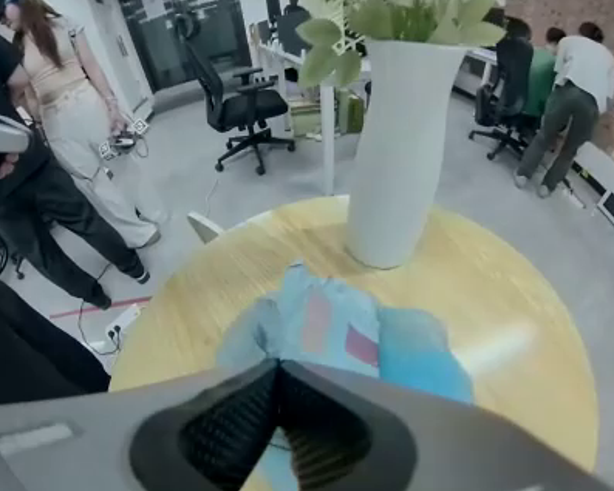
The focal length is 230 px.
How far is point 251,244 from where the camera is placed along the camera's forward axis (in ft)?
1.15

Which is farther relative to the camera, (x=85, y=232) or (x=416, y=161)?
(x=85, y=232)

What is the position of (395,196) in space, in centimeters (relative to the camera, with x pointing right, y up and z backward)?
(8.1, 4.4, -20.6)

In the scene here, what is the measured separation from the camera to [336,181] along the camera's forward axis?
1.58 meters

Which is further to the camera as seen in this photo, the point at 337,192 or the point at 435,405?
the point at 337,192

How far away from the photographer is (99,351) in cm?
86.2

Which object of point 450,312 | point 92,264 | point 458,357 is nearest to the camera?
point 458,357

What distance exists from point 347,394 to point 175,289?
0.30 metres

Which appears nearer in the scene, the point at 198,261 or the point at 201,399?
the point at 201,399

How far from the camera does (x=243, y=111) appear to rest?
1402mm

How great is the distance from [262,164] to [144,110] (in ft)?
9.40

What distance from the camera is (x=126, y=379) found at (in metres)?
0.21

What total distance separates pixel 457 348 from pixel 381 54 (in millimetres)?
296

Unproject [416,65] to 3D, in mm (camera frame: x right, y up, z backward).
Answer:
(75, 116, -124)

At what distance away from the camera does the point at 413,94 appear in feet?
0.46

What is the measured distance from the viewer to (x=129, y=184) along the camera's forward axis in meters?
1.10

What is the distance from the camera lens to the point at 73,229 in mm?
733

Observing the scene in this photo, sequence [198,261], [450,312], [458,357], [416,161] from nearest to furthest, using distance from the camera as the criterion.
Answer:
[416,161], [458,357], [450,312], [198,261]

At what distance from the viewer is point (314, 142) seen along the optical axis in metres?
1.95

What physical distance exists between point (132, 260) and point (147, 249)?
27.3cm

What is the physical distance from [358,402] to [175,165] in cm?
233.7

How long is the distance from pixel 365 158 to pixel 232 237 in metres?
0.24

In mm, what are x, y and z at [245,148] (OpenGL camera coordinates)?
(-545, 877, -1950)
